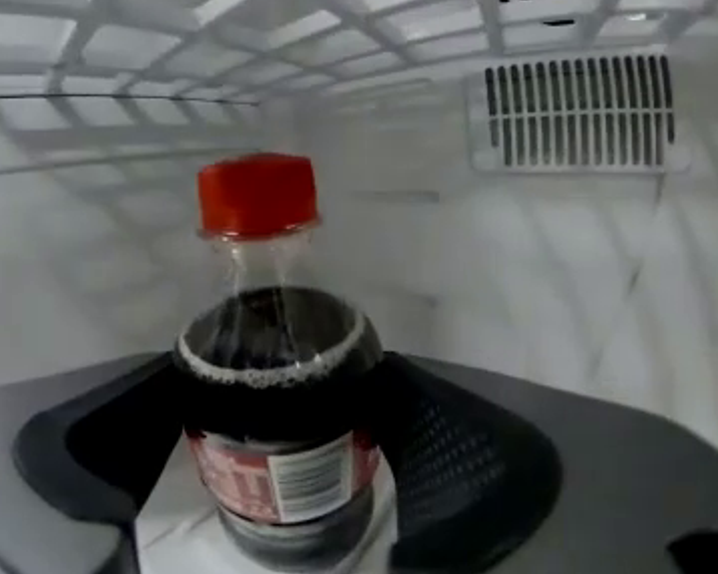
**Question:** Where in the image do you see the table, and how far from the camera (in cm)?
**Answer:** not in this picture

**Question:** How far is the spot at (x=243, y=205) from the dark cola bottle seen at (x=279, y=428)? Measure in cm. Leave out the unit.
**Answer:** 5.7

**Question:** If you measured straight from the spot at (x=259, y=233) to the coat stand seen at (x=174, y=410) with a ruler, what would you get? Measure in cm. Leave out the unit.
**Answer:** can't see any coat stand

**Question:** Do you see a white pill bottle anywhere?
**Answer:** no

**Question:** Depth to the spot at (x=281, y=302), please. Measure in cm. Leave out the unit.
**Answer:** 7.7

